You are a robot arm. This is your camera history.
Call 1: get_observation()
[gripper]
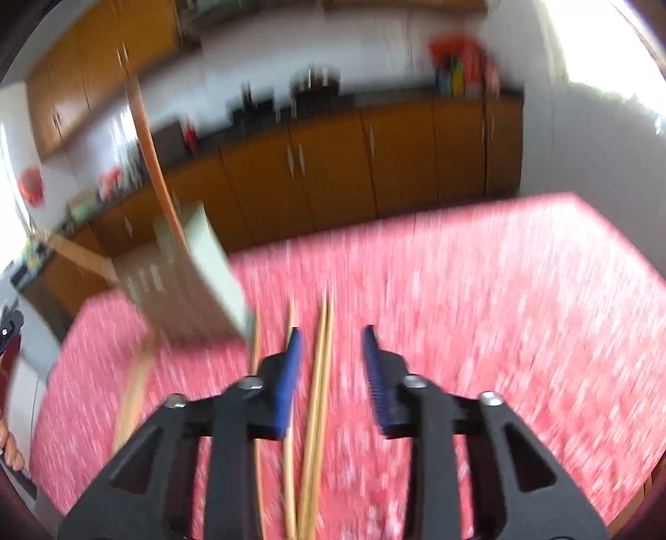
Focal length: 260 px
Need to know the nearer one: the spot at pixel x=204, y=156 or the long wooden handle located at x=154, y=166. The long wooden handle located at x=154, y=166.
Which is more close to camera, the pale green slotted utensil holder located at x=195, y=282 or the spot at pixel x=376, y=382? The spot at pixel x=376, y=382.
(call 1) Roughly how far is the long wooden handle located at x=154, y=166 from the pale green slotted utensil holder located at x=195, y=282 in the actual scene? 12.4 cm.
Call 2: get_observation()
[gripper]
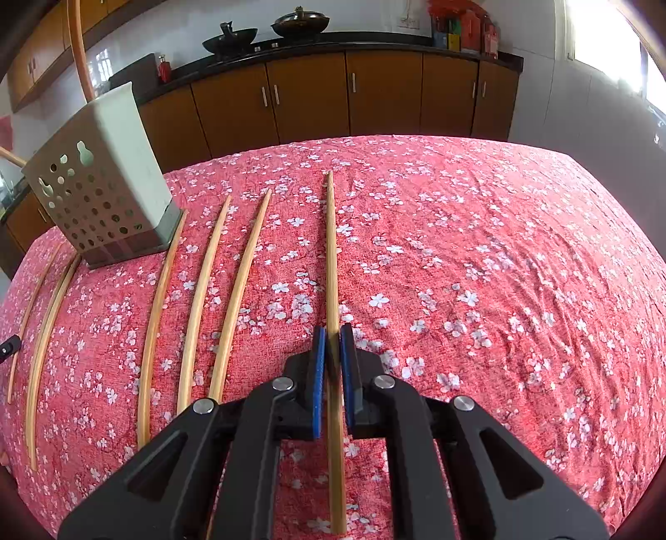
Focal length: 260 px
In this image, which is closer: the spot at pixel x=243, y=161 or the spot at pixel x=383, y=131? The spot at pixel x=243, y=161.
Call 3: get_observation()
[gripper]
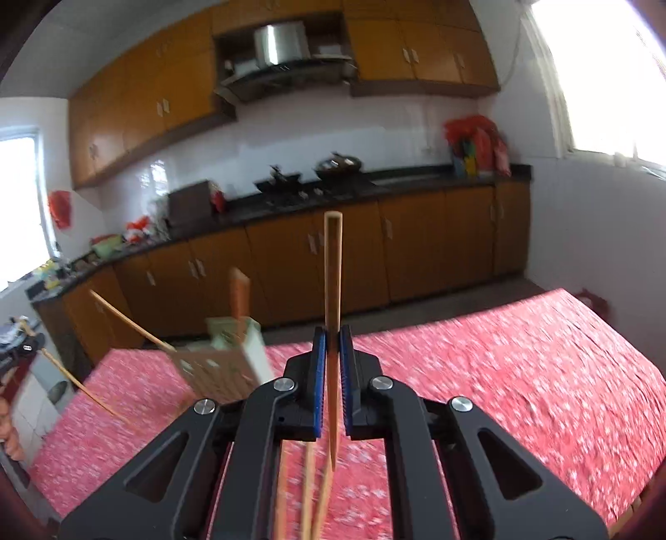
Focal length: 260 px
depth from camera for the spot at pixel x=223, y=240 140.0 cm.
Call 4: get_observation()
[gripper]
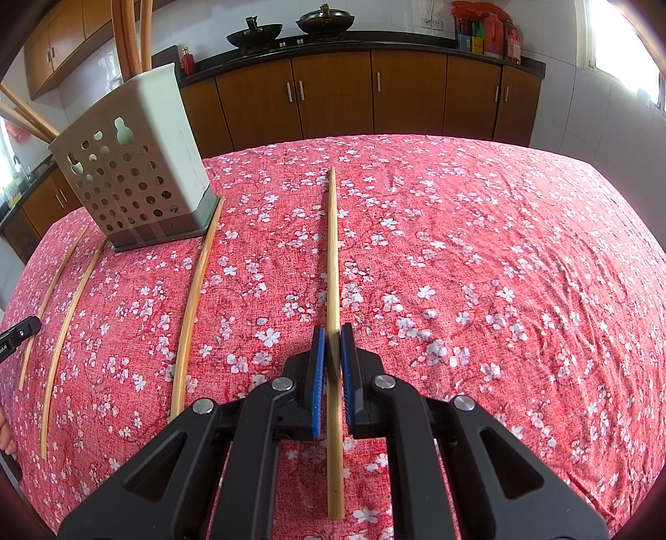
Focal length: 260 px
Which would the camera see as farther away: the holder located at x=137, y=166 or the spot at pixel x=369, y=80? The spot at pixel x=369, y=80.
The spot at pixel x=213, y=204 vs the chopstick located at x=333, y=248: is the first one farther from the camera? Yep.
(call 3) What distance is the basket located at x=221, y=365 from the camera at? 28.7 cm.
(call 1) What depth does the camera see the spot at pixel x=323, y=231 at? 154.9 cm.
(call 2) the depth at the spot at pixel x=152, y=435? 9.3 cm.
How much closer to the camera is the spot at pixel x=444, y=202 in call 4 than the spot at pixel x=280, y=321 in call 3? 143.1 cm.
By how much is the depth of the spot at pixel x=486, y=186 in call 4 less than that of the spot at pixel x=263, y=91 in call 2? 76.6 cm.
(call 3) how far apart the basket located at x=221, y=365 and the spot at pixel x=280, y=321 137.9 cm.
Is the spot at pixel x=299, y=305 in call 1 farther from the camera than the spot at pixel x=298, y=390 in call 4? Yep.
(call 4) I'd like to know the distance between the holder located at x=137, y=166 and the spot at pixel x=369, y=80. 126.6 cm.
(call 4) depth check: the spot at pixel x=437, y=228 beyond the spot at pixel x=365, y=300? Yep.
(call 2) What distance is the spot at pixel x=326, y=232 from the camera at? 18.3 cm.
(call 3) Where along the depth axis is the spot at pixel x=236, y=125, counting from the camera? 165.7 cm.
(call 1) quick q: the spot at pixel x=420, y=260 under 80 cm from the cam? Yep.
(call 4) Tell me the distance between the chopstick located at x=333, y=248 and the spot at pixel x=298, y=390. 10.6 cm.
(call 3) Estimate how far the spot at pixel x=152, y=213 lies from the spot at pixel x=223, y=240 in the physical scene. 97.1 cm.
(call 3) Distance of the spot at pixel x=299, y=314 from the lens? 161.9 cm.
